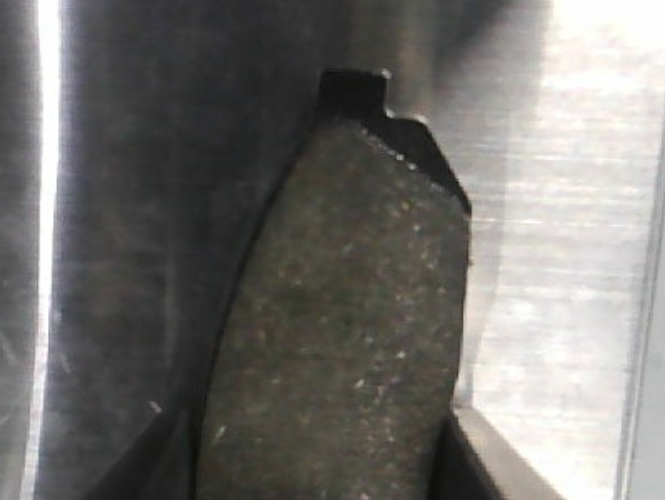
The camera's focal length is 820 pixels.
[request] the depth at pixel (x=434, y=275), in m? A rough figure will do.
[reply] 0.11 meters.
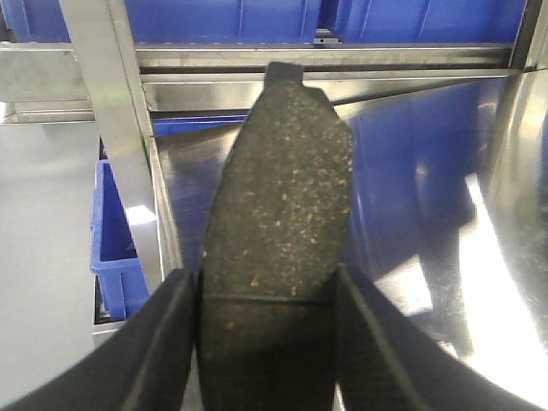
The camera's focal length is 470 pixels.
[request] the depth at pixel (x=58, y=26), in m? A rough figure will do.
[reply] 0.60 meters.
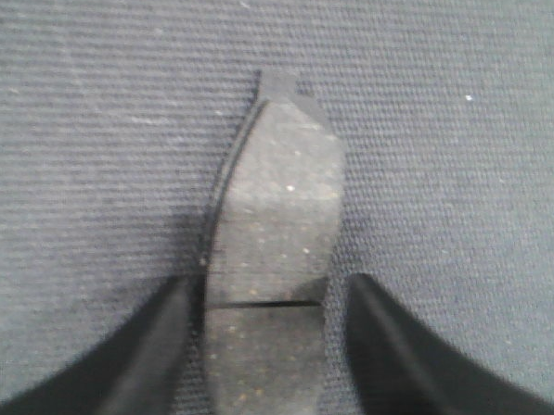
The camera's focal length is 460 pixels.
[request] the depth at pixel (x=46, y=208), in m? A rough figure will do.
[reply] 0.12 meters.
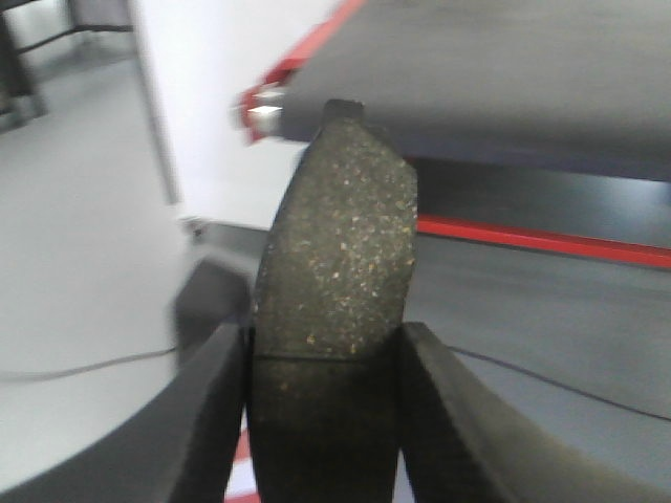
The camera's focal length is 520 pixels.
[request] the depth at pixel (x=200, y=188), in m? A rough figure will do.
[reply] 1.72 meters.
